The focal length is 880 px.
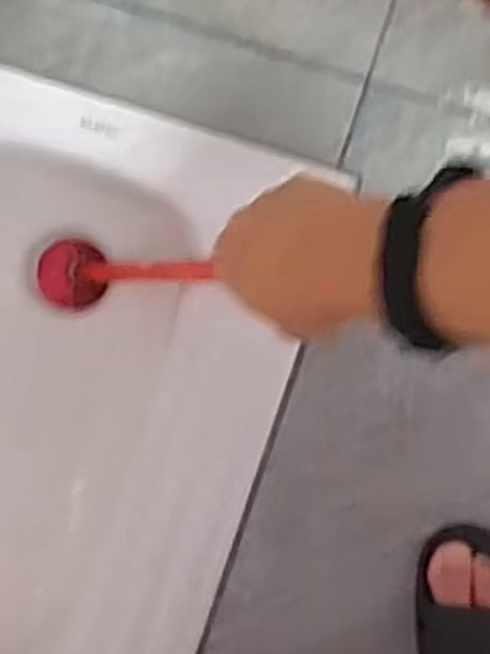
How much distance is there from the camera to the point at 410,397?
2.274 feet

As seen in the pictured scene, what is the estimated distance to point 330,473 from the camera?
68.9 cm

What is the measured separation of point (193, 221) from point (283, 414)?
165 millimetres

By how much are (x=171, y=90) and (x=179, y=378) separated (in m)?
0.23

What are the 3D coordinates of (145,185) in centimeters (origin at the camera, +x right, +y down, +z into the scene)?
(-7.8, -11.2, 68.4)

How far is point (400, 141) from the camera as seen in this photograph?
2.275ft

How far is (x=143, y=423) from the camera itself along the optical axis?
0.71 meters

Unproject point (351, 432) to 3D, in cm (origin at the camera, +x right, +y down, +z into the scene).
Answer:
(7.9, 8.0, 69.0)

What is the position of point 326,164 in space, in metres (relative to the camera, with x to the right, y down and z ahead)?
(0.063, -0.127, 0.696)

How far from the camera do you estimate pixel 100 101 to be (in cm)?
67.9

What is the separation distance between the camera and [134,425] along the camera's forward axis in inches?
27.95

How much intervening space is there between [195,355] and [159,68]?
228 millimetres

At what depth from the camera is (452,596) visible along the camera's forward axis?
2.203ft

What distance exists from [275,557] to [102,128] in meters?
0.36

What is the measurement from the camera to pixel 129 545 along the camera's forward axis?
691 millimetres

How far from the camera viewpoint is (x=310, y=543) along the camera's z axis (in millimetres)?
685

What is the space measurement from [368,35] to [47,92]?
0.25 m

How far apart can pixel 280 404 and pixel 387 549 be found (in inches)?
5.23
